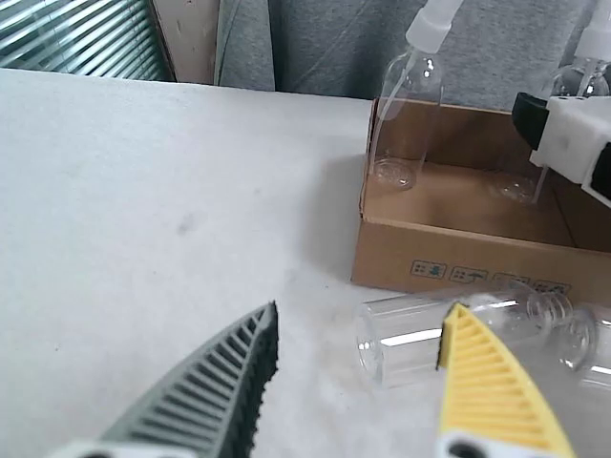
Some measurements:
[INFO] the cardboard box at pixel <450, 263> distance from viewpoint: 0.26 meters
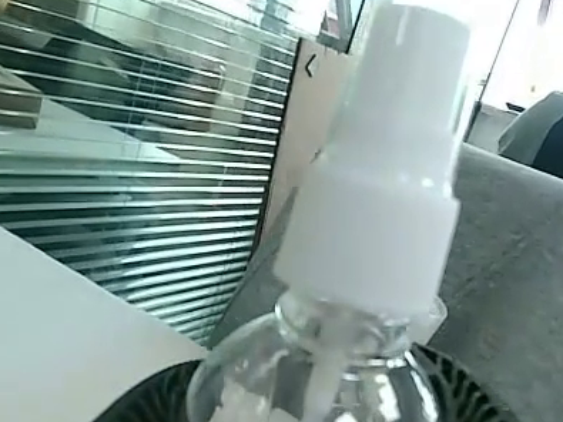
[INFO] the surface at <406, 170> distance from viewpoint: 0.09 meters
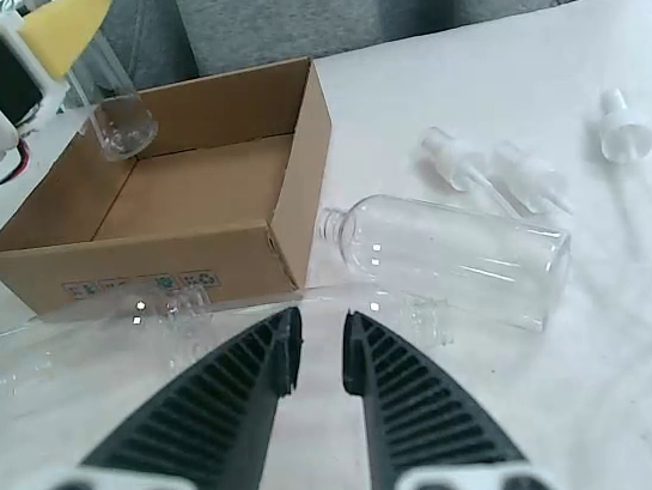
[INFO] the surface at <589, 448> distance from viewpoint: 0.18 meters
